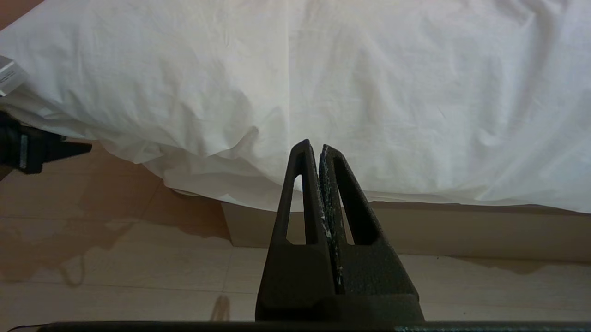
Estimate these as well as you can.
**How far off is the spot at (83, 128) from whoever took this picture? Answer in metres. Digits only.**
0.421

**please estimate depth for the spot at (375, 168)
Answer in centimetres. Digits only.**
39.6

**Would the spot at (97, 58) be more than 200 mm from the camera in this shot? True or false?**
True

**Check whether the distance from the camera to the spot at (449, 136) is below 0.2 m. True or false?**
False

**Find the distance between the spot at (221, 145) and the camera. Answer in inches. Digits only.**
14.7

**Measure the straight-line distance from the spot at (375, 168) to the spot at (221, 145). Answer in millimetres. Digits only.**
203

